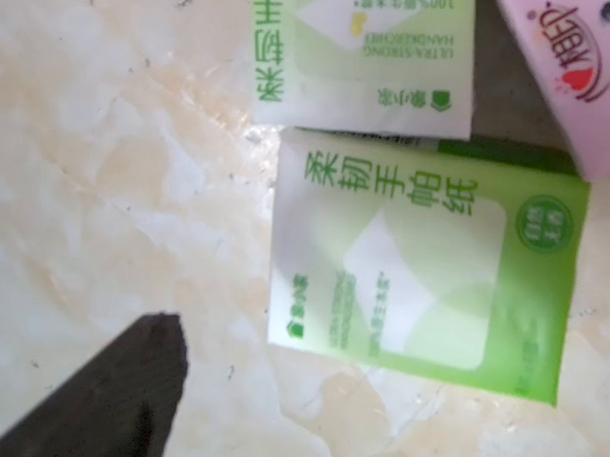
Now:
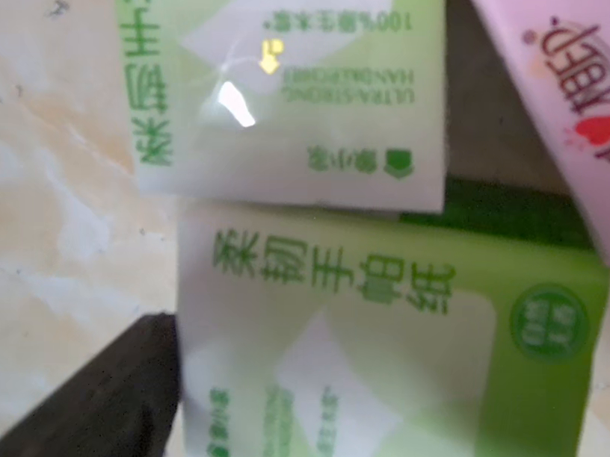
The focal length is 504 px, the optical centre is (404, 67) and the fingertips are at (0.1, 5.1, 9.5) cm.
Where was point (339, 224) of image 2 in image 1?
[396, 149]
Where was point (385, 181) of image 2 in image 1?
[431, 113]
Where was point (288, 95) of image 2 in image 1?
[367, 51]
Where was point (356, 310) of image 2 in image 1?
[405, 211]
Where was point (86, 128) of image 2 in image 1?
[195, 93]
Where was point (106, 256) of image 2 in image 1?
[200, 197]
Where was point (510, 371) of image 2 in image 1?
[516, 260]
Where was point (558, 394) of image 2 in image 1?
[550, 279]
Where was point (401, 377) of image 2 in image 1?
[436, 264]
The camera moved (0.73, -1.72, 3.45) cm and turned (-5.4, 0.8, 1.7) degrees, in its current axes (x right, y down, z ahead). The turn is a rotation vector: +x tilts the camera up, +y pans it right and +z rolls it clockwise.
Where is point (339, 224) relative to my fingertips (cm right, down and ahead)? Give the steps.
Match in image 1: (396, 149)
Lens distortion: small
With the camera's turn undone = (396, 149) rotated by (5.4, -0.8, -1.7) degrees = (391, 101)
Disparity in y = 101 - 224 = -123 px
Pixels from centre = 101 - 67 = 34 px
Depth = (focal length × move down - pixels from centre × move ahead) / disparity = (504 × (-1.72) - 34 × 3.45) / (-123) = (-866.88 - 117.3) / (-123) = -984.18 / (-123) = 8.0 cm
Right of the camera ≈ -1.0 cm
Down from the camera ≈ 2.3 cm
Offset = (right, down, depth) - fingertips = (-1.0, 2.3, 8.0) - (0.1, 5.1, 9.5) = (-1.1, -2.8, -1.5) cm
Would the fingertips close on that exact spot? no
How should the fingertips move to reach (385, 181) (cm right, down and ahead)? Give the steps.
Match in image 1: (431, 113)
Lens distortion: small
With the camera's turn undone = (431, 113) rotated by (5.4, -0.8, -1.7) degrees = (424, 65)
Disparity in y = 65 - 181 = -116 px
Pixels from centre = 65 - 67 = -2 px
Depth = (focal length × move down - pixels from centre × move ahead) / disparity = (504 × (-1.72) - (-2) × 3.45) / (-116) = (-866.88 - (-6.9)) / (-116) = -859.98 / (-116) = 7.4 cm
Right of the camera = (x - centre x) × depth / focal length = (385 - 404) × 7.4 / 504 = -0.3 cm
Down from the camera = (y - centre y) × depth / focal length = (181 - 67) × 7.4 / 504 = 1.7 cm
Offset = (right, down, depth) - fingertips = (-0.3, 1.7, 7.4) - (0.1, 5.1, 9.5) = (-0.4, -3.4, -2.1) cm
Would the fingertips close on that exact spot? no
